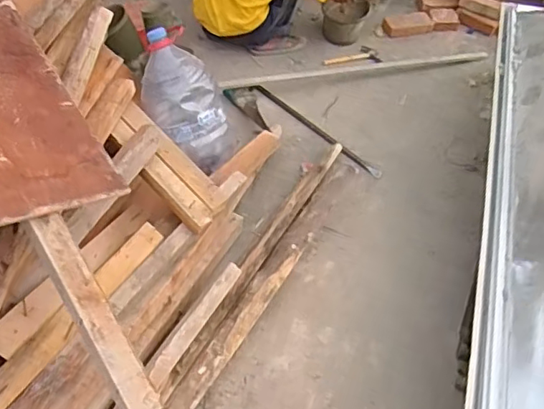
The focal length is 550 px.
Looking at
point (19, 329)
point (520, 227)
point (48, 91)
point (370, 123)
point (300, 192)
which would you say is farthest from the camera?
point (370, 123)

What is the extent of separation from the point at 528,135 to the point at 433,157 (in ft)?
1.575

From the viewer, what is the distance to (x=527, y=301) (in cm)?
131.0

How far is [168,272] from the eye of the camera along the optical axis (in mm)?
1499

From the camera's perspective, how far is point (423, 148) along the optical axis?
7.447 feet

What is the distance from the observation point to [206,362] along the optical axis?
4.770ft

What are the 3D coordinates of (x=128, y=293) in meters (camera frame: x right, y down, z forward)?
(-0.363, 0.225, 1.364)

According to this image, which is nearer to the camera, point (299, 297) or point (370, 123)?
point (299, 297)

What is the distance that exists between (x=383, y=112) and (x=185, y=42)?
3.358ft

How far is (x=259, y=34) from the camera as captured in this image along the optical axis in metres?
2.737

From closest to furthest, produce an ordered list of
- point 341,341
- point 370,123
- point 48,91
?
point 48,91 < point 341,341 < point 370,123

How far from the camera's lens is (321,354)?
1611 mm

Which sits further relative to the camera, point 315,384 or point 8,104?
point 315,384

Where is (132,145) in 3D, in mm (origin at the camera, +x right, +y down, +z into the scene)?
(-393, -166, 1511)

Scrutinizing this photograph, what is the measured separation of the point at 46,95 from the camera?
49.26 inches

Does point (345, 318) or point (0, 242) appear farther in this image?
point (345, 318)

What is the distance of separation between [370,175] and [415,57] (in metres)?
0.970

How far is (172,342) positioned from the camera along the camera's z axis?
1367 millimetres

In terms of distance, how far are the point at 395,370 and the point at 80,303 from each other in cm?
94.6

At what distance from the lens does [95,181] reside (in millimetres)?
1186

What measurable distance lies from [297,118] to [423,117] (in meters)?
0.539

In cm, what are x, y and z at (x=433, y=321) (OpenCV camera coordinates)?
(47.6, 34.5, 169.9)

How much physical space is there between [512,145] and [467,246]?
349mm
